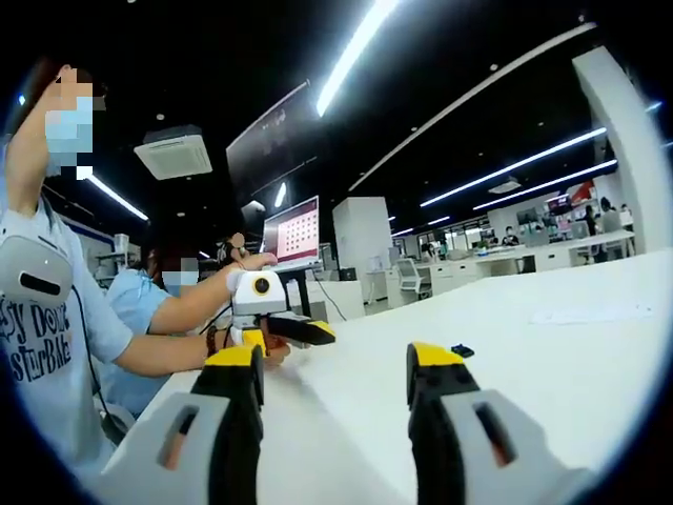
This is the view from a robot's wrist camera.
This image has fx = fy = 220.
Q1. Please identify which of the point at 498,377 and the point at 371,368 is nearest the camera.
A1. The point at 498,377 is closer.

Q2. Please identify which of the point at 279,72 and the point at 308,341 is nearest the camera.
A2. The point at 308,341 is closer.

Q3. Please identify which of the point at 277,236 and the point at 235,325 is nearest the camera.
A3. The point at 235,325 is closer.

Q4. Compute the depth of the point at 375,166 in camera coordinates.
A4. 148.3 in from the camera.

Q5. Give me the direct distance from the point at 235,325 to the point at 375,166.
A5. Estimated: 156.2 in.

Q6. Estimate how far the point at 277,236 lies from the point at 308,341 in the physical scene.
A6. roughly 27.9 in

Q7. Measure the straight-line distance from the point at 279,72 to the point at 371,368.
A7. roughly 91.1 in

